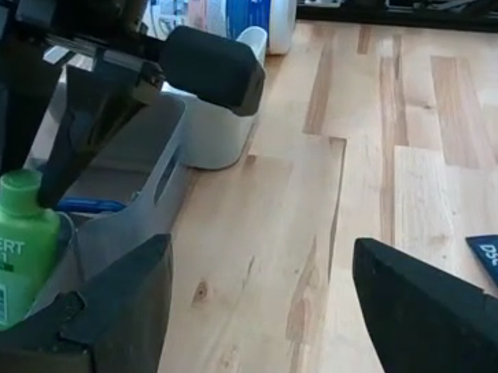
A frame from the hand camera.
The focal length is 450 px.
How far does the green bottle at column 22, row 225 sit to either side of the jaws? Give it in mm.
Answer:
110 mm left
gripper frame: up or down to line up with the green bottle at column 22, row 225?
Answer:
Down
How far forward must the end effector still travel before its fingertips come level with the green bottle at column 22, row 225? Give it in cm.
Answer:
Roughly 10.1 cm
